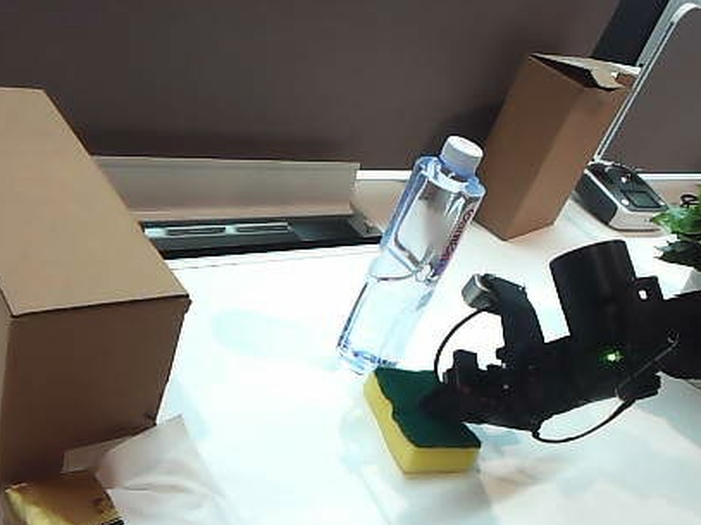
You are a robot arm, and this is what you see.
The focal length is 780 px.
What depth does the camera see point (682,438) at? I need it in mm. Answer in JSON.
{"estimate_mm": 815}

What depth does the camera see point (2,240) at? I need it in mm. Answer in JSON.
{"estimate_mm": 426}

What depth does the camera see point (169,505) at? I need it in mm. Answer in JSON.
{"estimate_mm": 455}

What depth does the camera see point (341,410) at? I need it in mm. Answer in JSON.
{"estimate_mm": 669}

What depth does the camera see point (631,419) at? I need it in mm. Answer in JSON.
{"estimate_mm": 812}

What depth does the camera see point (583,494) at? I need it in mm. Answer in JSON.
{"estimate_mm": 678}

